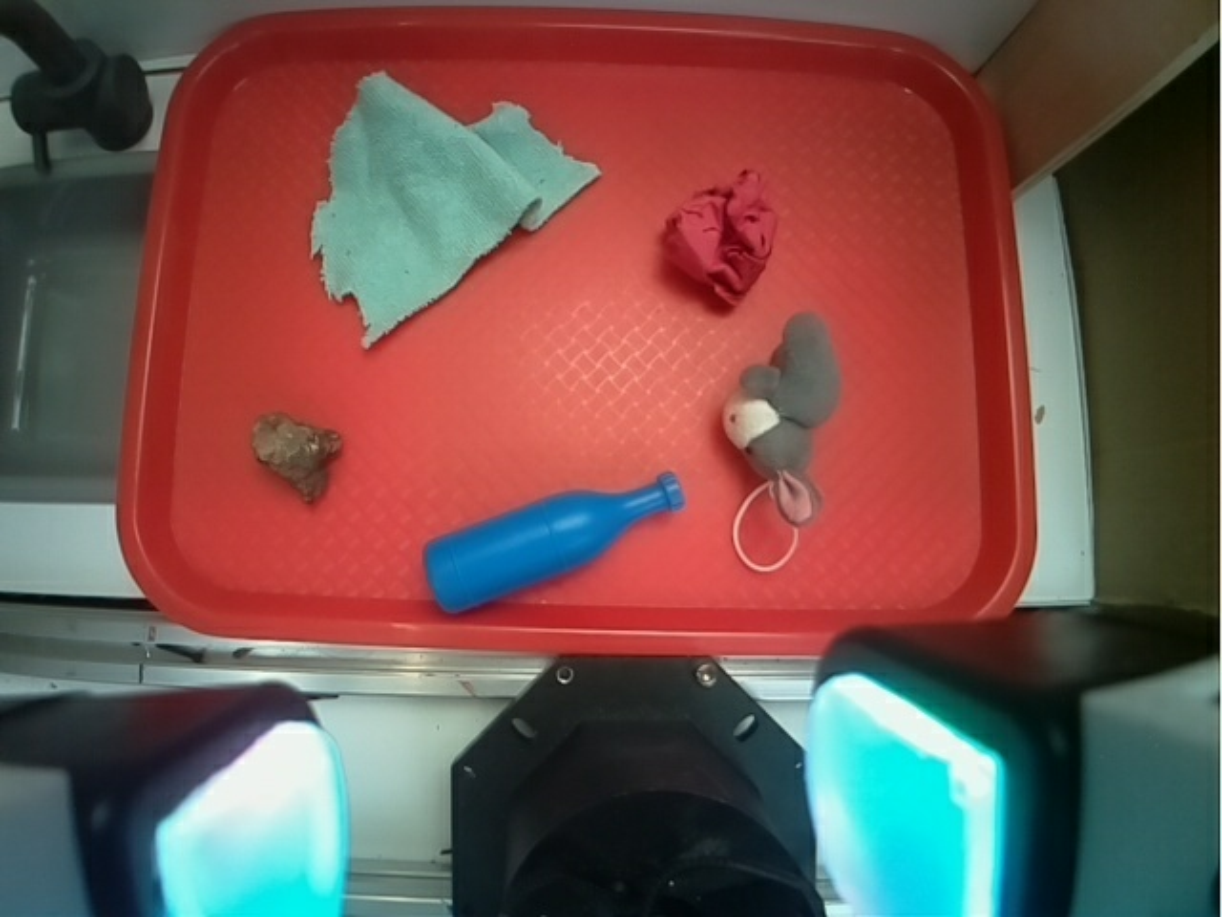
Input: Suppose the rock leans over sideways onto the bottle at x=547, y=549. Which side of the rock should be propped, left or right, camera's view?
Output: Right
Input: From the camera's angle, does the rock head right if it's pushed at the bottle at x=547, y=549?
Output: Yes
